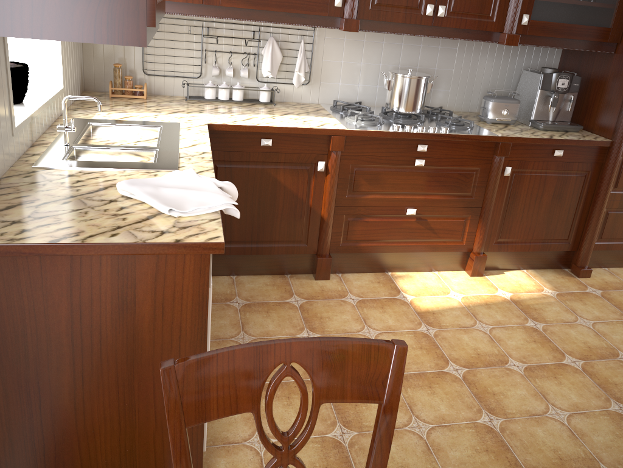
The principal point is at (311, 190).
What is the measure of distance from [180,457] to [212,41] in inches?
98.4

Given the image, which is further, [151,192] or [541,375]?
[541,375]

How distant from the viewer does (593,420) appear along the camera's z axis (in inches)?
79.6

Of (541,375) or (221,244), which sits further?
(541,375)

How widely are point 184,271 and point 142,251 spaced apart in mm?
113

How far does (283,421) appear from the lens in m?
1.87

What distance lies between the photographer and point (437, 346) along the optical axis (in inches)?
93.2

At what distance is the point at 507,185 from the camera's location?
115 inches

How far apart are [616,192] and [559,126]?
54cm

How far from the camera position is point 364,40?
10.0 feet

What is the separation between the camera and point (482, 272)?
3.03 m

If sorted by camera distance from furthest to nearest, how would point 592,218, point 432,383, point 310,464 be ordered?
point 592,218
point 432,383
point 310,464

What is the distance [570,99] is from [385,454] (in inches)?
111

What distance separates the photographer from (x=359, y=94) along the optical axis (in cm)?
316

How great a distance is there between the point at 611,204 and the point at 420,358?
165 centimetres

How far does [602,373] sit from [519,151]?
3.75ft

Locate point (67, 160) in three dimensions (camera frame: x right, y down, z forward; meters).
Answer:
(-0.79, -0.10, 1.74)

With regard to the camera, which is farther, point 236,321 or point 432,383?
point 236,321

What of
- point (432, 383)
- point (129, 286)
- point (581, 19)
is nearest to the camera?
point (129, 286)

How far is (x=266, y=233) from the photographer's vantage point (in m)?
2.71

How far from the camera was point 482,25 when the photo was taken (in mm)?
2692

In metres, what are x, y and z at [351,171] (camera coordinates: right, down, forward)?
(0.20, -0.10, 2.70)

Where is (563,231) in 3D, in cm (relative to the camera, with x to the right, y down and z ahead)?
(146, 24, 311)
